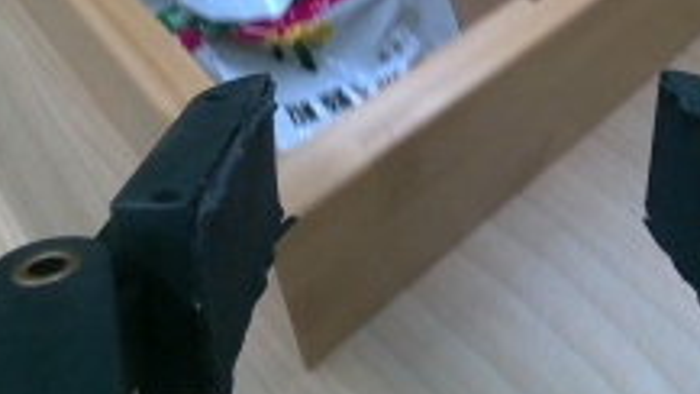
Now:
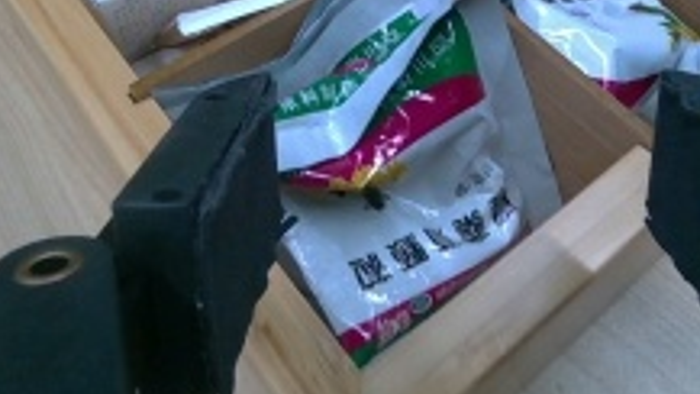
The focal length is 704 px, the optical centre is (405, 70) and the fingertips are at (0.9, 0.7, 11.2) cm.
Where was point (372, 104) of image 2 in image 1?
out of view
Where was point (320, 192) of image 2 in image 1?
[258, 46]
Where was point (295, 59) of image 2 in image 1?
out of view
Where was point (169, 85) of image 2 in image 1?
out of view
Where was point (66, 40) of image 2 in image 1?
out of view
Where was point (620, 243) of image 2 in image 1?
[505, 60]
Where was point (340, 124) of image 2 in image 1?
out of view
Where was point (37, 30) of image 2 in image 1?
out of view
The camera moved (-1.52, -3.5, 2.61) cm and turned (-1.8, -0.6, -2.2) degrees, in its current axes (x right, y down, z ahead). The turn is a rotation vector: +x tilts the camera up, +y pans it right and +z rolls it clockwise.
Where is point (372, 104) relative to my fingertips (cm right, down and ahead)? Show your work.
Match in image 1: out of view, so can't triangulate
Estimated depth: about 13.8 cm
Right of the camera = (x - centre x) * depth / focal length = (372 - 405) * 13.8 / 704 = -0.6 cm
Down from the camera = (y - centre y) * depth / focal length = (104 - 70) * 13.8 / 704 = 0.7 cm
Offset = (right, down, depth) - fingertips = (-0.6, 0.7, 13.8) - (0.9, 0.7, 11.2) = (-1.5, 0.0, 2.6) cm
Between the fingers? no
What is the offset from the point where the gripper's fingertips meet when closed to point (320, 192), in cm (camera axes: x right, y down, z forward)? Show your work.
Match in image 1: (258, 46)
Lens distortion: small
With the camera's turn undone = (258, 46) rotated by (1.8, 0.6, 2.2) degrees = (267, 18)
Disparity in y = 18 - 192 = -174 px
Pixels from centre = 18 - 70 = -52 px
Depth = (focal length * move down - pixels from centre * move ahead) / disparity = (704 * (-3.5) - (-52) * 2.61) / (-174) = (-2464 - (-135.72)) / (-174) = -2328.28 / (-174) = 13.4 cm
Right of the camera = (x - centre x) * depth / focal length = (320 - 405) * 13.4 / 704 = -1.6 cm
Down from the camera = (y - centre y) * depth / focal length = (192 - 70) * 13.4 / 704 = 2.3 cm
Offset = (right, down, depth) - fingertips = (-1.6, 2.3, 13.4) - (0.9, 0.7, 11.2) = (-2.5, 1.6, 2.2) cm
Between the fingers? no
